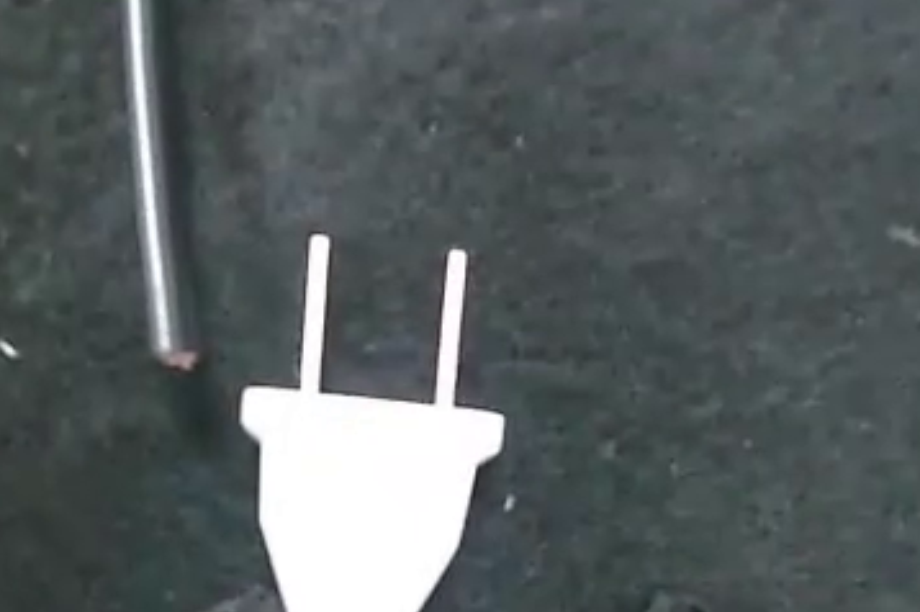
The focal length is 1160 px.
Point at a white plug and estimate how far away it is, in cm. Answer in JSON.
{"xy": [368, 477], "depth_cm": 11.1}
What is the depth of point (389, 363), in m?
0.12
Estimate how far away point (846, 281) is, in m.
0.11
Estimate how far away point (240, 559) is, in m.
0.12
